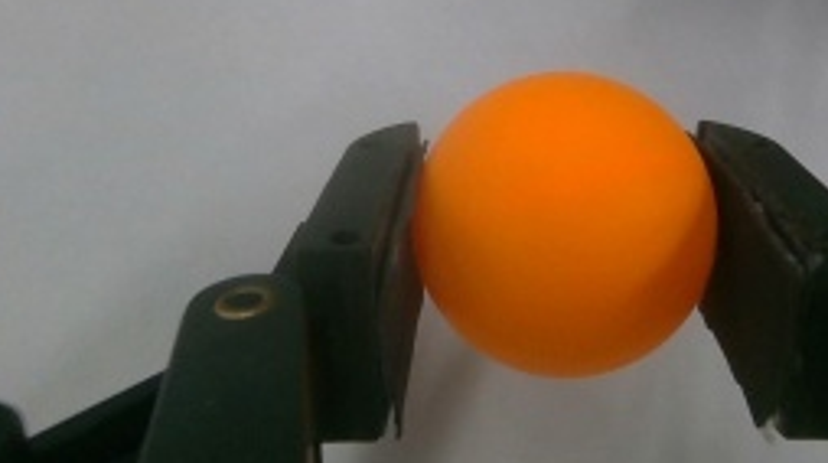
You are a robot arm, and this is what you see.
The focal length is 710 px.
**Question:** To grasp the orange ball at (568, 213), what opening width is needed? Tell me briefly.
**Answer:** To fit around the orange ball at (568, 213), the fingers should spread 3.4 cm.

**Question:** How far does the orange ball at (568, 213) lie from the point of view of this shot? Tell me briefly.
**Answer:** From the lens, the orange ball at (568, 213) is about 6.9 cm away.

